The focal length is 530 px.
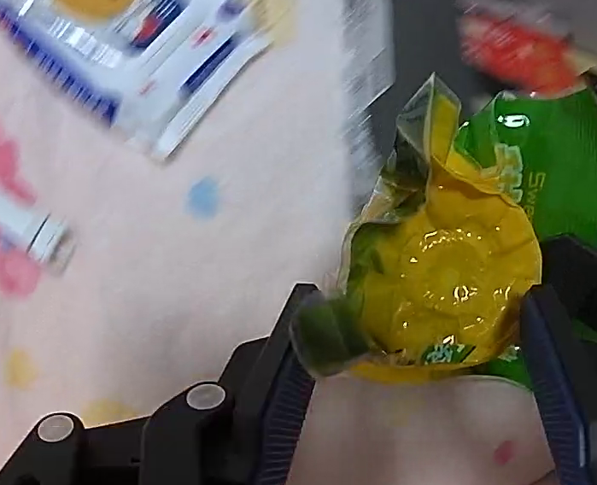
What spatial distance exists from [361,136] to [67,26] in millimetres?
173

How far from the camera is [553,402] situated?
82 mm

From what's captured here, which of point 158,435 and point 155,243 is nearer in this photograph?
point 158,435

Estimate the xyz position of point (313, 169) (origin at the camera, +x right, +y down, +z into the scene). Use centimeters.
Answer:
(0.8, -3.9, 27.8)

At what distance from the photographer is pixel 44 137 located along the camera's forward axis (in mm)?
230

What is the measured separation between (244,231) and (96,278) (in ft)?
0.252

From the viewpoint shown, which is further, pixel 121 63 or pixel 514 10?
pixel 514 10

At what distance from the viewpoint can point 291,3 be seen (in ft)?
0.954

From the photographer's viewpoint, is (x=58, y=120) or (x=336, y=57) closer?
(x=58, y=120)

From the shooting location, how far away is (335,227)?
0.277m

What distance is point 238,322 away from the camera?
0.821ft

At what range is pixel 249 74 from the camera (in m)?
0.273

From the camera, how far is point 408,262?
4.29 inches

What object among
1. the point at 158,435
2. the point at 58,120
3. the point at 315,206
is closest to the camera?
the point at 158,435

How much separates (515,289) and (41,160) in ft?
0.704

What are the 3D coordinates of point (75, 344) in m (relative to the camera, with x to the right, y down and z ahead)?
(-0.103, 0.048, 0.222)

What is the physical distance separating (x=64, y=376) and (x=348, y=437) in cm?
14.3

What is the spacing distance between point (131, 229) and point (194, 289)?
0.040m

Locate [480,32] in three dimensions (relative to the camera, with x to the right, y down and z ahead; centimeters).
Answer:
(11.2, -13.2, 29.8)

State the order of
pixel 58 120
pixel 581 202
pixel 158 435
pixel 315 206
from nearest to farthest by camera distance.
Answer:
pixel 158 435
pixel 581 202
pixel 58 120
pixel 315 206

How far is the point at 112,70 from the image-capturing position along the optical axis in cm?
23.4

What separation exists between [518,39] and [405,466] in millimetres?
280

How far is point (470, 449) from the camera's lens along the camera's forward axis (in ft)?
0.942
